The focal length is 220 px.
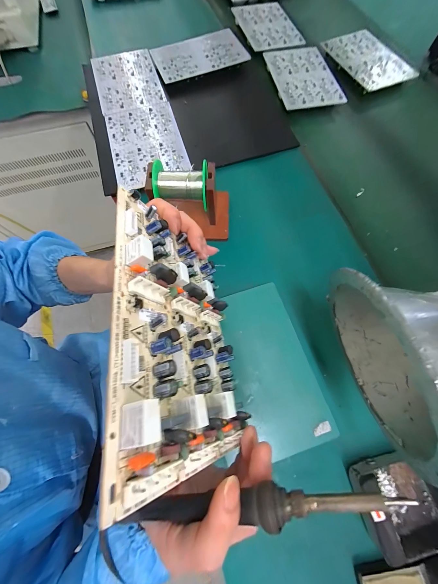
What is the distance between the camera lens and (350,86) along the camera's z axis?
1.565ft

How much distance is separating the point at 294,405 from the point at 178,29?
1.149 meters

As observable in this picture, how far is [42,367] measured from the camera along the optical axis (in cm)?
26.5

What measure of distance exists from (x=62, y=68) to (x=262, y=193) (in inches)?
26.14

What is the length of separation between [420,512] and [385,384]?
162 millimetres

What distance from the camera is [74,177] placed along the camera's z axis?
74.6cm

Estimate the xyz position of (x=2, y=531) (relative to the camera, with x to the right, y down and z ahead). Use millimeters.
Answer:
(-174, 193, 180)

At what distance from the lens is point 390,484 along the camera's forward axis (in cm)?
25.4

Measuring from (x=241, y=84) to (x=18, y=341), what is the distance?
25.74 inches

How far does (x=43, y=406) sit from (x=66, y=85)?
2.568 feet

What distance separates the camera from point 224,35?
0.512 metres

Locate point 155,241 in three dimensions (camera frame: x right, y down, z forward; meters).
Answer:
(-0.052, -0.042, 0.181)

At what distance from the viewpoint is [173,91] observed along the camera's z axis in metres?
0.498

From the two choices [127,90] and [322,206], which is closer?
[322,206]

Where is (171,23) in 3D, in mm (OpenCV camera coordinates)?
(-152, -875, 704)

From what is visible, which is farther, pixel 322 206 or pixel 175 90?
pixel 175 90

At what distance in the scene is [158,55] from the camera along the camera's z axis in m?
0.518

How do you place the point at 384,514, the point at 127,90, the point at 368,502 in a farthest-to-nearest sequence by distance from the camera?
1. the point at 127,90
2. the point at 384,514
3. the point at 368,502

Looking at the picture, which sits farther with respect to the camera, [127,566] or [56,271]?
[56,271]

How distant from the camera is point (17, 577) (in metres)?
0.218

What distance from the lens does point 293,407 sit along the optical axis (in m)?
0.285

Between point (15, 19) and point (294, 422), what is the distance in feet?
3.665

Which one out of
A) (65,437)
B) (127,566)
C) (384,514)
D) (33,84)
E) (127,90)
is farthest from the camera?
(33,84)
